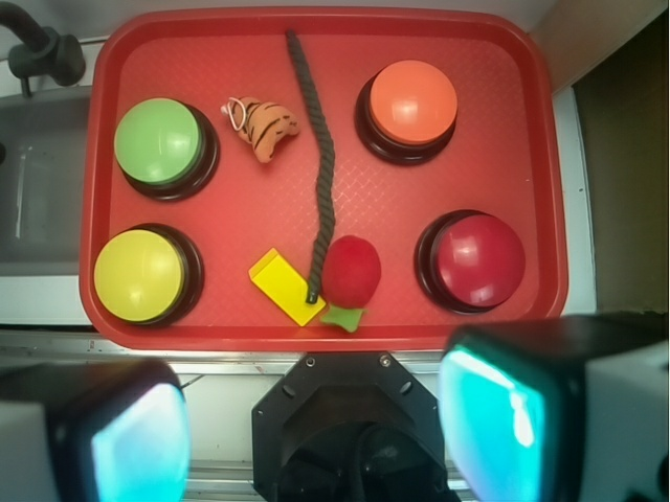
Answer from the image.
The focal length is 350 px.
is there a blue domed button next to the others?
No, none of the domed buttons are blue.
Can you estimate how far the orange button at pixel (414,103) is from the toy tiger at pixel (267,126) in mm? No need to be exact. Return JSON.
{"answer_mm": 117}
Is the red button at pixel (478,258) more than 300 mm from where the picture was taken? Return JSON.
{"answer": false}
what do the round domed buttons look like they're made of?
They look like they're made of plastic.
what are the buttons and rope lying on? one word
Tray
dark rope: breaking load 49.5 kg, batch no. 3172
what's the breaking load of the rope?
The rope's breaking load is 49.5 kg.
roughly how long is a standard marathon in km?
A marathon is about 42.2 km long.
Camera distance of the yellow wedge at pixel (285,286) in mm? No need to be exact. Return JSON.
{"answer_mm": 282}
